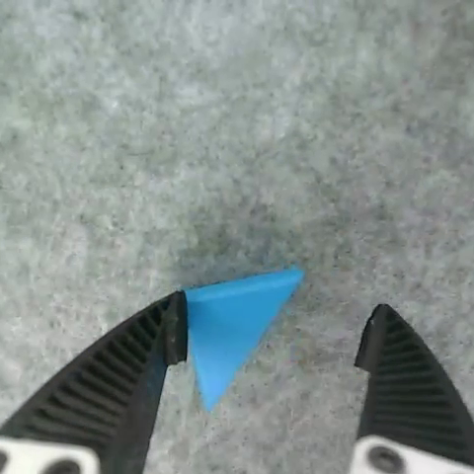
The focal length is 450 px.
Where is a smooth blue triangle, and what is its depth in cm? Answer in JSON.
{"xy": [231, 313], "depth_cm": 11.9}
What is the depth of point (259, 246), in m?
0.12
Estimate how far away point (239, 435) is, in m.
0.14
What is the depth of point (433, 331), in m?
0.14
